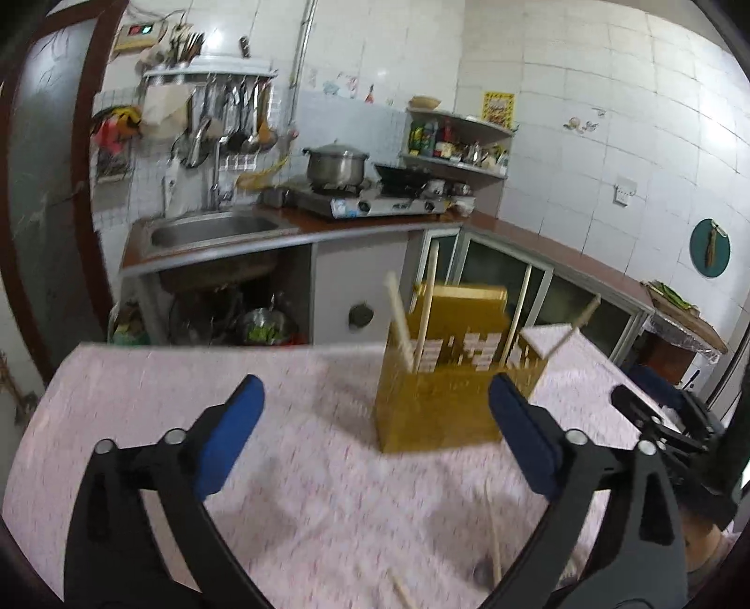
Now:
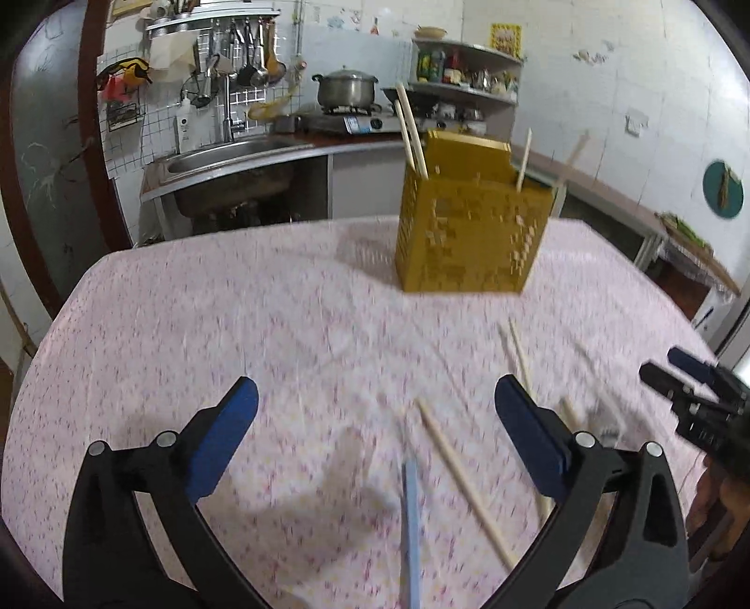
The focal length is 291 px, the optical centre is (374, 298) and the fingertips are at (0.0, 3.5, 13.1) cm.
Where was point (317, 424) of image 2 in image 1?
[299, 589]
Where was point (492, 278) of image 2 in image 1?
[473, 436]
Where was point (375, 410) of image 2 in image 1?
[351, 582]
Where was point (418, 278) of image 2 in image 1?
[398, 441]
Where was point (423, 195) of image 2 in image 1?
[405, 386]
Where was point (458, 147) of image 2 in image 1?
[449, 303]
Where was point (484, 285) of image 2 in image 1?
[464, 441]
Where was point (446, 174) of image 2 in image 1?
[433, 347]
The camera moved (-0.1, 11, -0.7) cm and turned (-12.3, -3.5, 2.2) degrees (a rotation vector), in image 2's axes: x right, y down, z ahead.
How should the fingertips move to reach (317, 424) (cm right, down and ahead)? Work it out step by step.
In image 1: (299, 589)
Lens distortion: too large to triangulate
Estimated depth ≈ 19.0 cm
Right of the camera ≈ -4.1 cm
Down from the camera ≈ 9.0 cm
From the fingertips = (right, down, depth) - fingertips = (-4.1, 9.0, 19.0) - (0.0, 3.5, 13.1) = (-4.1, 5.5, 5.9) cm
Between the fingers? no
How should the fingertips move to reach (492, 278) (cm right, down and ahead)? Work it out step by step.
In image 1: (473, 436)
Lens distortion: too large to triangulate
Estimated depth ≈ 30.8 cm
Right of the camera ≈ 13.3 cm
Down from the camera ≈ -2.2 cm
From the fingertips = (right, down, depth) - fingertips = (13.3, -2.2, 30.8) - (0.0, 3.5, 13.1) = (13.3, -5.7, 17.7) cm
Between the fingers? no
